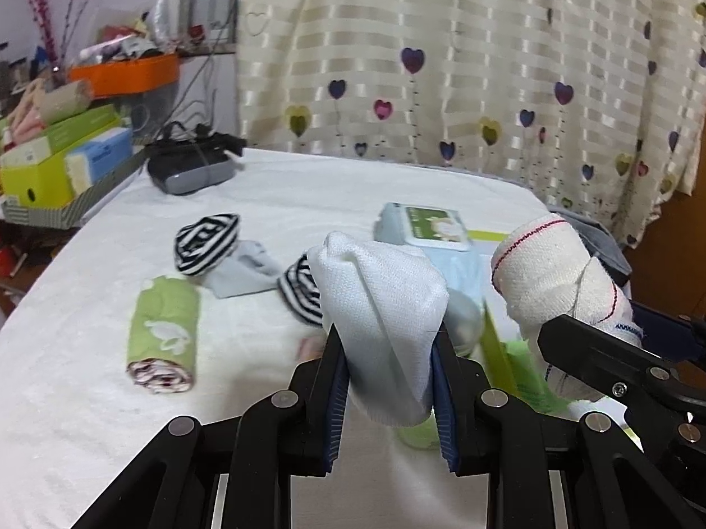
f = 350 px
please estimate depth for the lime-green cloth near (166, 316)
I need it in cm.
Answer:
About 24.5 cm
please estimate depth for the white cloth near (384, 296)
I need it in cm.
Answer:
About 9.4 cm
Jaw opening for the white cloth near (384, 296) (cm)?
Answer:
About 3.3 cm
